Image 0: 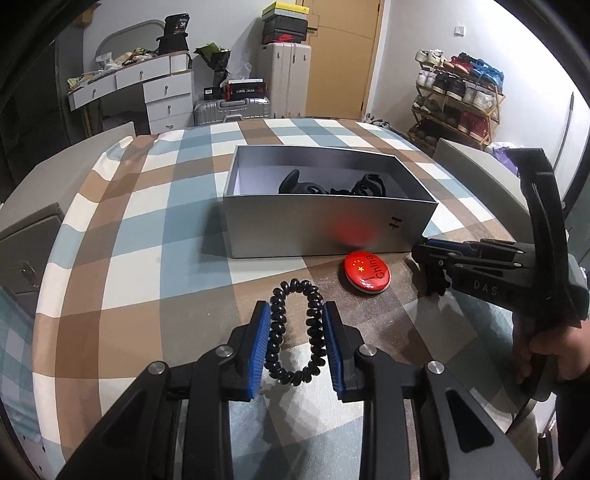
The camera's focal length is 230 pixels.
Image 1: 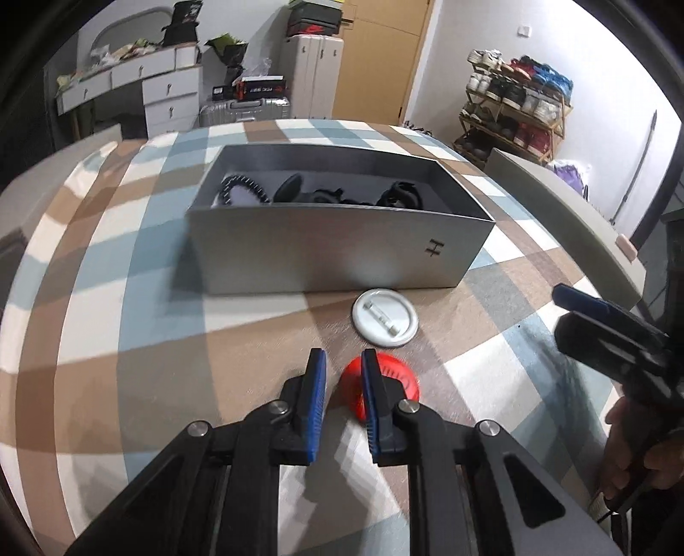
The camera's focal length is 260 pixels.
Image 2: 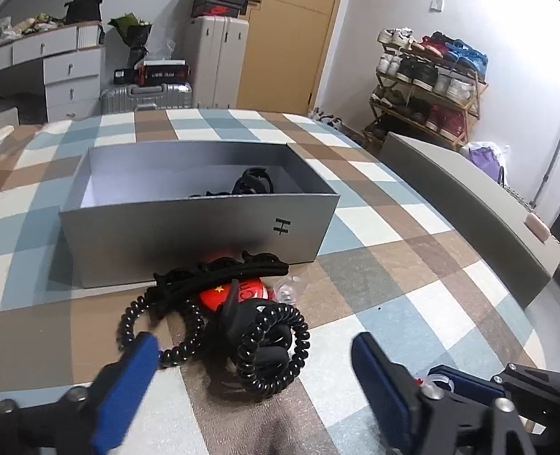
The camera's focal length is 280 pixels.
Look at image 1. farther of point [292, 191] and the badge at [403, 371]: Point [292, 191].
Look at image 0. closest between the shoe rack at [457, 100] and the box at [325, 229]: The box.
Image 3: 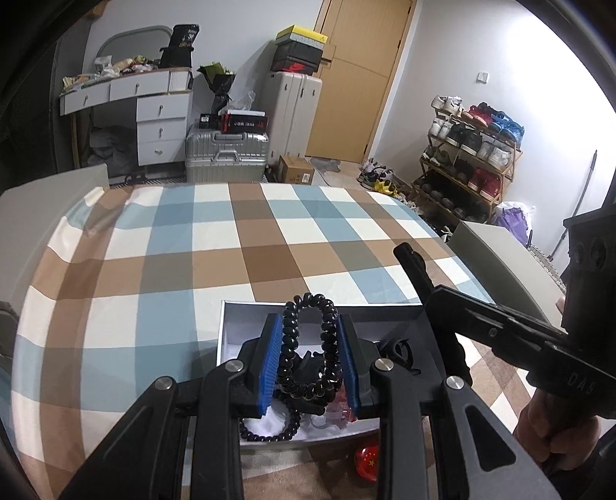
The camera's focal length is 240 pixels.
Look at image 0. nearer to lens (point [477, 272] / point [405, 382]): Point [405, 382].
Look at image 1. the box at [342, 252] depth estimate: 14.6 centimetres.
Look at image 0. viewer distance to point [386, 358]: 7.2 centimetres.
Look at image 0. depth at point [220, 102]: 108.8 centimetres.
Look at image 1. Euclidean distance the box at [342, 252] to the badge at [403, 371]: 7.1 centimetres.
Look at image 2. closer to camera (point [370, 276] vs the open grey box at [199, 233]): The open grey box at [199, 233].
